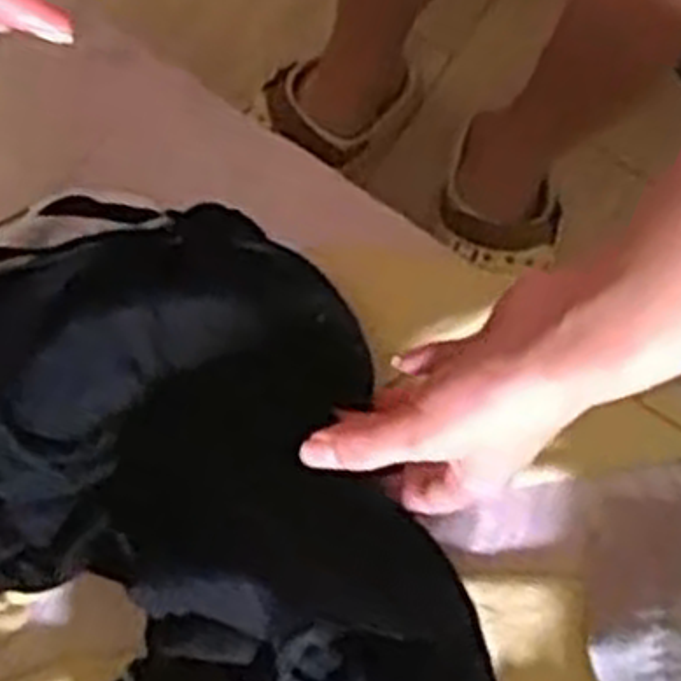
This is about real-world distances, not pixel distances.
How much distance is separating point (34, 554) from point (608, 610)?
24.3 cm

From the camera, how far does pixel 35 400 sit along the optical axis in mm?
536

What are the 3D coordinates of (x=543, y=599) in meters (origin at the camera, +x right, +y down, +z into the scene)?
(0.087, 0.112, 0.600)

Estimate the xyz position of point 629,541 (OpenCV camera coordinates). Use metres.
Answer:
(0.122, 0.085, 0.590)

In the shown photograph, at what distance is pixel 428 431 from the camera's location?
0.484 m

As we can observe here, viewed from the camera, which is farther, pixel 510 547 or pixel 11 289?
pixel 510 547

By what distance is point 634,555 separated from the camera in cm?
58.4

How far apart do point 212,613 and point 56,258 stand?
0.165 meters

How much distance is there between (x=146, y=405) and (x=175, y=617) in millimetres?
94

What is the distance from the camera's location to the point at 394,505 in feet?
1.876

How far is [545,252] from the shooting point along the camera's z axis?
3.467ft

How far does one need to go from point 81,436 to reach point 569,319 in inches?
8.97

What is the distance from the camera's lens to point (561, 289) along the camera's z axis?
463mm

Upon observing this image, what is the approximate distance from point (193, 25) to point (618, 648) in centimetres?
75.9

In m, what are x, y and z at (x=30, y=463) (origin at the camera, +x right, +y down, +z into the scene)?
(-0.129, 0.051, 0.552)

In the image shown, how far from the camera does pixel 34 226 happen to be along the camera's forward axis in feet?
1.915

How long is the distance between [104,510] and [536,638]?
0.638 feet

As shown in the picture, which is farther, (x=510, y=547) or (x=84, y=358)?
(x=510, y=547)

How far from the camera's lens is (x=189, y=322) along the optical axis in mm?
579

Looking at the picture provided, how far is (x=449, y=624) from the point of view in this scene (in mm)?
552
